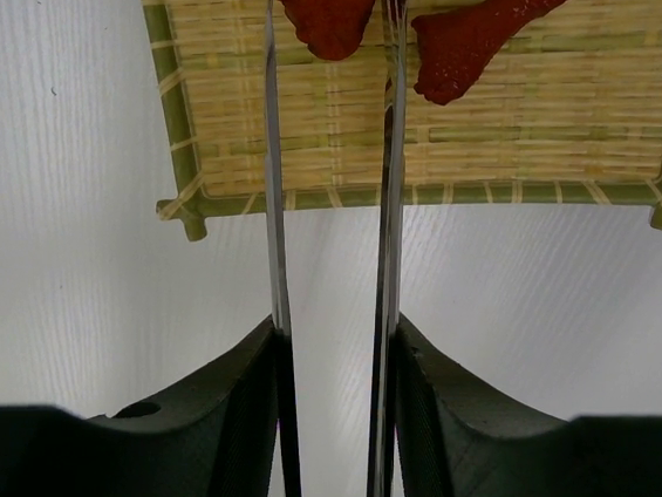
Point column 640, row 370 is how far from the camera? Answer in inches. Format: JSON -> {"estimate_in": 10.1}
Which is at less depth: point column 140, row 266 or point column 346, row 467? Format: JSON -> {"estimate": "point column 140, row 266"}
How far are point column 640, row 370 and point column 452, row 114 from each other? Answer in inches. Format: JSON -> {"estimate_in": 7.6}
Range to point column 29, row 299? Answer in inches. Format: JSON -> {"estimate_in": 10.1}
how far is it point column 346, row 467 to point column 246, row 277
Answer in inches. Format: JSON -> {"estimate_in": 6.4}
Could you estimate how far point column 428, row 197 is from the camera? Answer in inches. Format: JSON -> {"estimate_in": 8.0}
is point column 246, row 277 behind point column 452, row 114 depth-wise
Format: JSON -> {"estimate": true}
